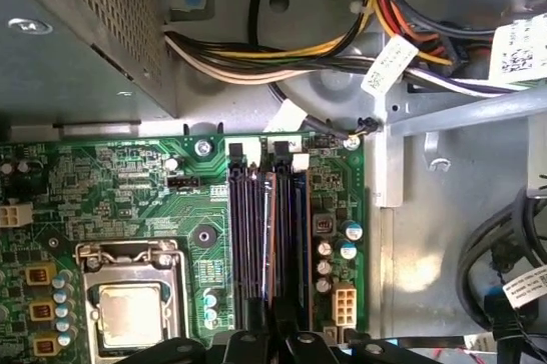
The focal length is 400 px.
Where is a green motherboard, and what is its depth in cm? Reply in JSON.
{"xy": [21, 223], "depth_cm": 18.6}
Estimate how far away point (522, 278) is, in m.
0.183
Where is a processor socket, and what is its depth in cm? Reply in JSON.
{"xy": [134, 284], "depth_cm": 19.5}
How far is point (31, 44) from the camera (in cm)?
7.1
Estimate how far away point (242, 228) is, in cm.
17.9
